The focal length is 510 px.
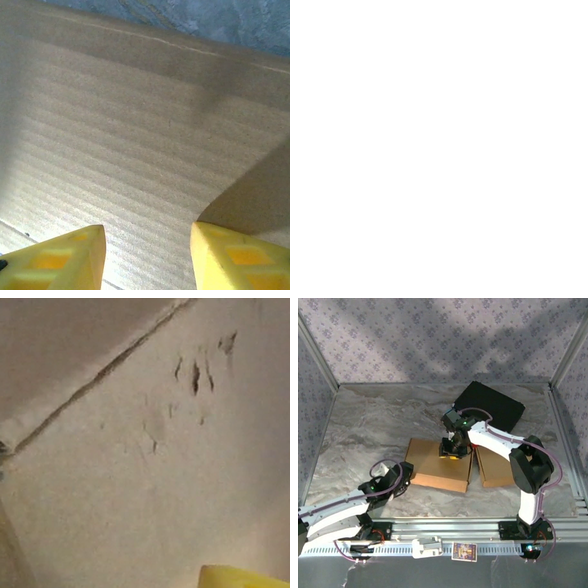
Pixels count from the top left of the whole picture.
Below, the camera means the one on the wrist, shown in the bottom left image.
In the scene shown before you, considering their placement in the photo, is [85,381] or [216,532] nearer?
[85,381]

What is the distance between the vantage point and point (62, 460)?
0.084 m

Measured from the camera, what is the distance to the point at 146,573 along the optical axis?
0.116 meters

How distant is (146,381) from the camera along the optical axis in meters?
0.099

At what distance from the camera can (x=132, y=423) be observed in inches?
3.87

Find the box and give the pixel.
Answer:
(155, 443)

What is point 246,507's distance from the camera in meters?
0.160

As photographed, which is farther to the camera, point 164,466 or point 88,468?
point 164,466

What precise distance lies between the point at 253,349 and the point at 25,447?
76 millimetres

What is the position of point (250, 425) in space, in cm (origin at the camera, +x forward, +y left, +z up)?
(14.6, -2.8, 0.5)

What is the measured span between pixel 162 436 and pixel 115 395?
0.067 ft

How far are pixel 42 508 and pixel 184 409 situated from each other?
44mm

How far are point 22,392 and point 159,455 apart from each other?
0.037m

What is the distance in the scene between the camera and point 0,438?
0.074 metres

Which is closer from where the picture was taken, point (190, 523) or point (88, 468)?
point (88, 468)

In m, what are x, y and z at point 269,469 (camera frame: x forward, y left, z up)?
(0.168, -0.038, -0.008)

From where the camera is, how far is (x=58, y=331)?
10.0 centimetres

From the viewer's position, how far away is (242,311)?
0.123 metres
